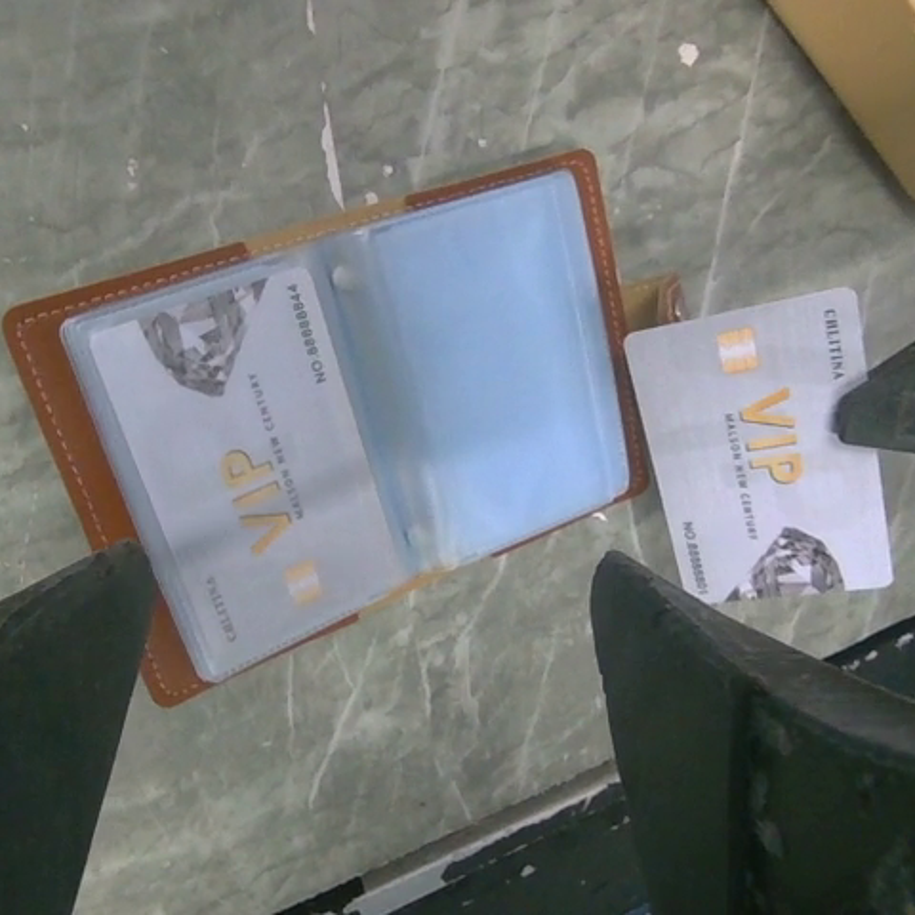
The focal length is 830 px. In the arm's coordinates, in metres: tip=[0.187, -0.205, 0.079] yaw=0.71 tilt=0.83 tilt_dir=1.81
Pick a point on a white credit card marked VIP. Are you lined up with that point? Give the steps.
White credit card marked VIP: at (744, 372)
Going straight down, the gripper lands at: (269, 496)
Offset right in the picture ≈ 0.110 m
Offset up in the picture ≈ 0.031 m
Picture right, in the arm's axes = (cos(yaw), sin(yaw)) = (cos(0.71), sin(0.71)) = (0.758, 0.652)
Picture up, in the arm's axes = (-sin(yaw), cos(yaw)) = (-0.652, 0.758)
Move = offset right × picture right + offset up × picture up = 0.110 × (0.758, 0.652) + 0.031 × (-0.652, 0.758) = (0.063, 0.095) m
New position = tip + move = (0.187, -0.205) + (0.063, 0.095) = (0.250, -0.110) m
Length of the move = √(0.063² + 0.095²) = 0.114 m
Lined up (within 0.02 m)? 0.114 ≥ 0.02, so no
